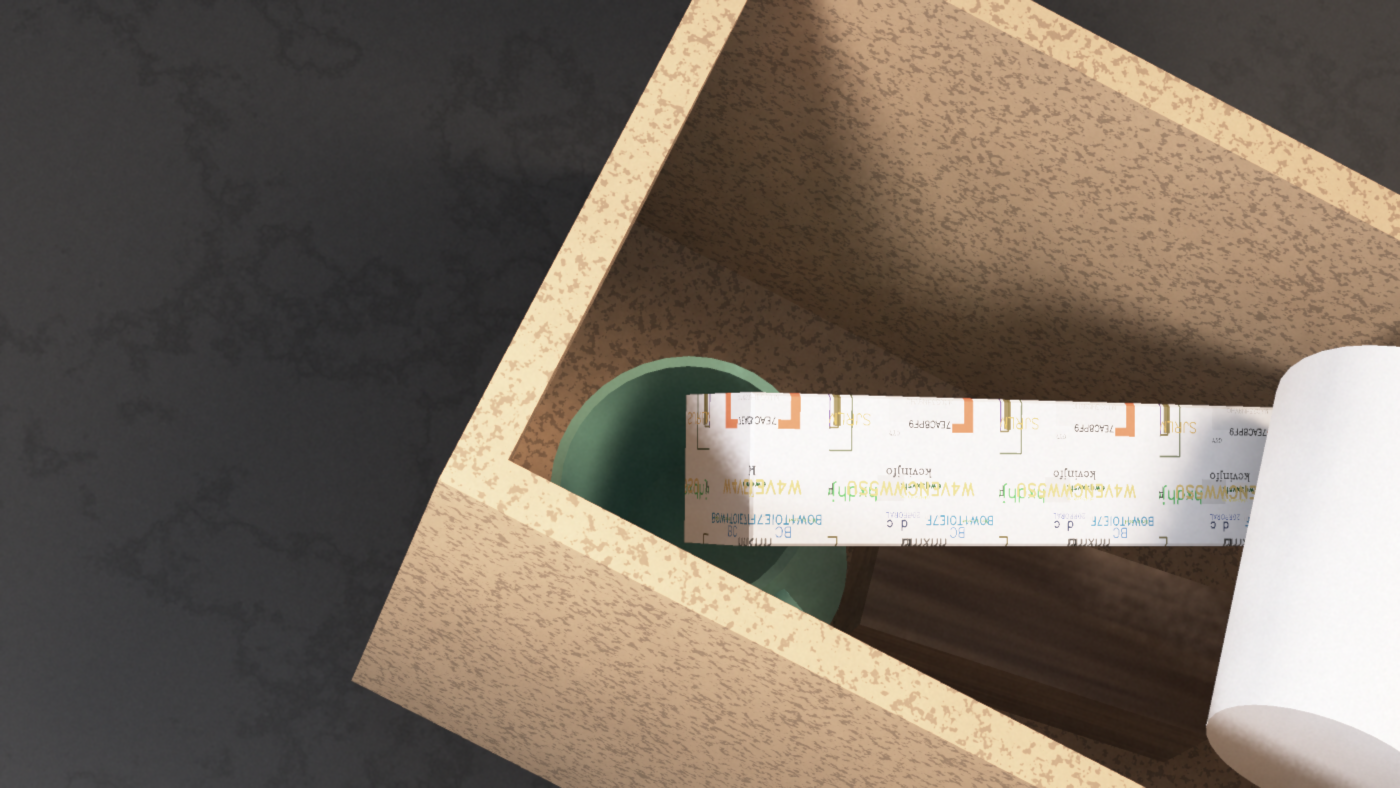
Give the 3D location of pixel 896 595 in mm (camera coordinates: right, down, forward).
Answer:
(63, 64, 881)

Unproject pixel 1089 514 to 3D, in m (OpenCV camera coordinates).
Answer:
(0.110, 0.034, 0.779)

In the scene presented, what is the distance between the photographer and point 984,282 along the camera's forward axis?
2.884 feet

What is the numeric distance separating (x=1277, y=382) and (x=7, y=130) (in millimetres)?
419

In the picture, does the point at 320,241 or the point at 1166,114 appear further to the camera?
the point at 320,241

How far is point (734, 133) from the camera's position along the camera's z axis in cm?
86.5

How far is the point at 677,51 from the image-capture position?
72.7 centimetres

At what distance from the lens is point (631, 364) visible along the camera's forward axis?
0.931 m

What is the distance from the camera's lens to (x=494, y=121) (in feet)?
3.123

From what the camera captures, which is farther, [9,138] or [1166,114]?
[9,138]

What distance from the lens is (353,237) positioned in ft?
3.042

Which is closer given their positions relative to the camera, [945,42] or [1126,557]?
[945,42]

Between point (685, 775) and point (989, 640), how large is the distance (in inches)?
4.95

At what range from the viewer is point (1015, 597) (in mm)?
889

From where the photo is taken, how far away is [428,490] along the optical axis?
905 millimetres

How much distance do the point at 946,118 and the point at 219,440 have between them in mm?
263

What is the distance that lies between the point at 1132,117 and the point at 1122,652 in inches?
8.15
